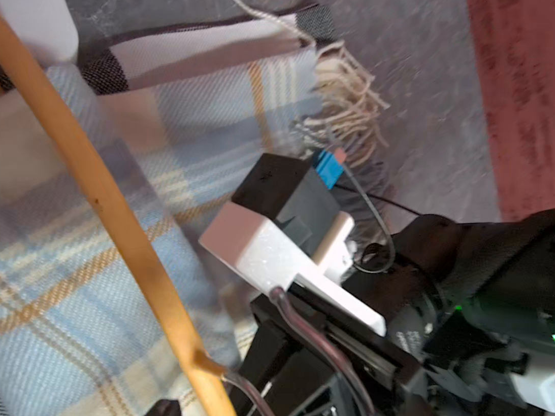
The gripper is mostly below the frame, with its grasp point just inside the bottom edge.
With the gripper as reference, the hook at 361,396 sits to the right.
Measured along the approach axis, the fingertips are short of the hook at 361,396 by 1.5 in.
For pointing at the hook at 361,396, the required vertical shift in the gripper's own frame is down.
